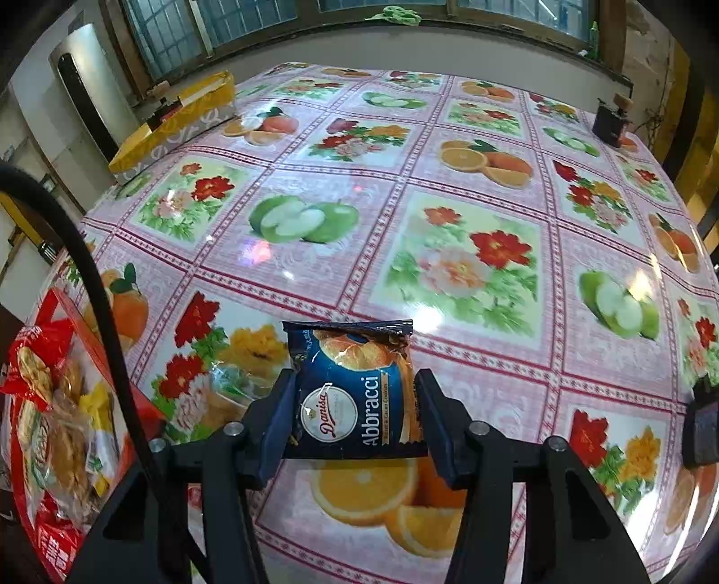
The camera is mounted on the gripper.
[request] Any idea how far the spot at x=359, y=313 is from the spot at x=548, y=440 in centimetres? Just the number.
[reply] 10.5
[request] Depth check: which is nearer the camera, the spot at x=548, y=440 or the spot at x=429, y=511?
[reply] spot at x=548, y=440
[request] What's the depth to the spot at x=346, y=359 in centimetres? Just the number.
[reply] 11.4
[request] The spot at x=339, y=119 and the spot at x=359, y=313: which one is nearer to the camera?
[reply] spot at x=359, y=313
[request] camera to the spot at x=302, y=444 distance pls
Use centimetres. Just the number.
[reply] 10.1
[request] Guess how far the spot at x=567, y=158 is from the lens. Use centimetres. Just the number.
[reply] 19.7
